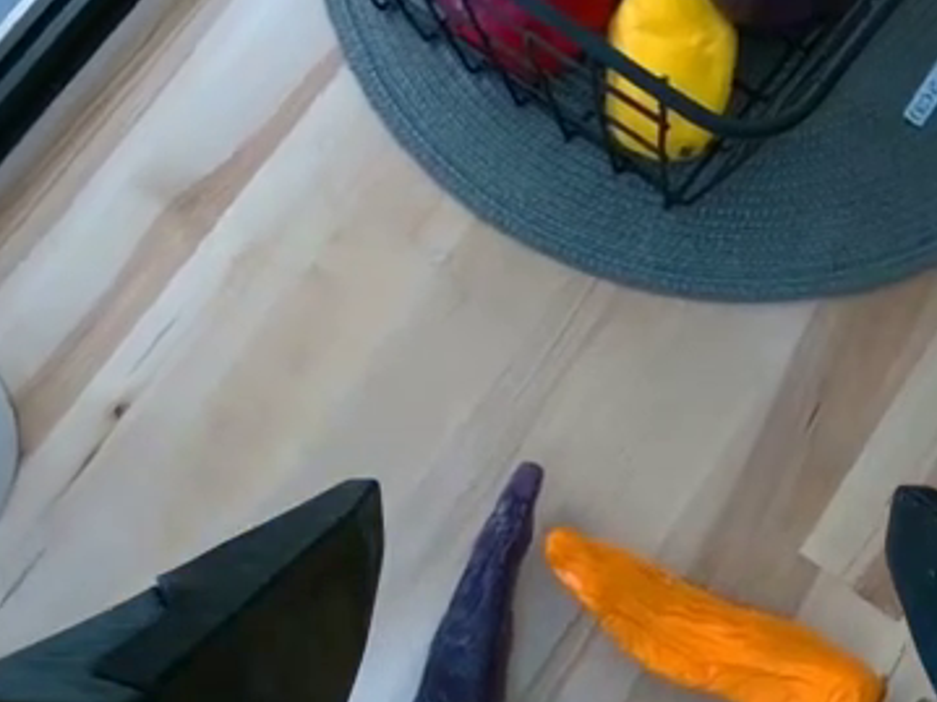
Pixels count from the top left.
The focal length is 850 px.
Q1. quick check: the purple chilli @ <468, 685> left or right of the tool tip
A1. Pretty sure it's left.

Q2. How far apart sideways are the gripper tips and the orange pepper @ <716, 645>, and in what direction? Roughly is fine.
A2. Close to 4 centimetres to the right.

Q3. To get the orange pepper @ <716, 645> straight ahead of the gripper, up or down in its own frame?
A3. In gripper coordinates, the vertical direction toward the orange pepper @ <716, 645> is down.

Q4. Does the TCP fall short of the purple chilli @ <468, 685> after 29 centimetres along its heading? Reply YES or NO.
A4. NO

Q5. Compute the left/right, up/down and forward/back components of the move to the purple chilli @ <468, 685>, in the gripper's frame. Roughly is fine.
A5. Shift 5 centimetres to the left, 14 centimetres down and 14 centimetres forward.

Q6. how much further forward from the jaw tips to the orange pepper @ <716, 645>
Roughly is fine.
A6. Estimated 14 centimetres.

